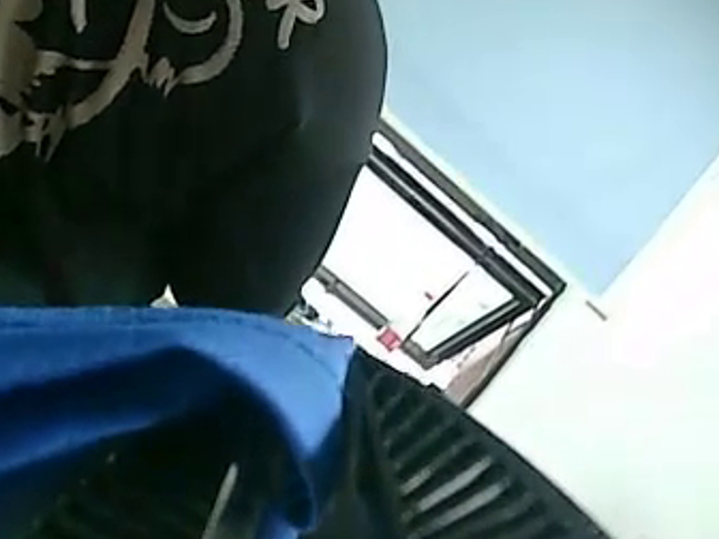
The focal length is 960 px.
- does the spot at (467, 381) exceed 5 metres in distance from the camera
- No.
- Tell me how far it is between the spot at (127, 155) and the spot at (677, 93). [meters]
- Approx. 2.04 metres.
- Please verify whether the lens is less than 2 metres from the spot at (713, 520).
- No.
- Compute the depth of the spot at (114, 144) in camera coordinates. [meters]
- Approx. 0.72 metres.
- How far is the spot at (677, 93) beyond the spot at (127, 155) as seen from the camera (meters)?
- Approx. 1.74 metres.
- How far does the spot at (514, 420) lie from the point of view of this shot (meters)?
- Approx. 2.49 metres.
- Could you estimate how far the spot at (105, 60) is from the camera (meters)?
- Approx. 0.70 metres.
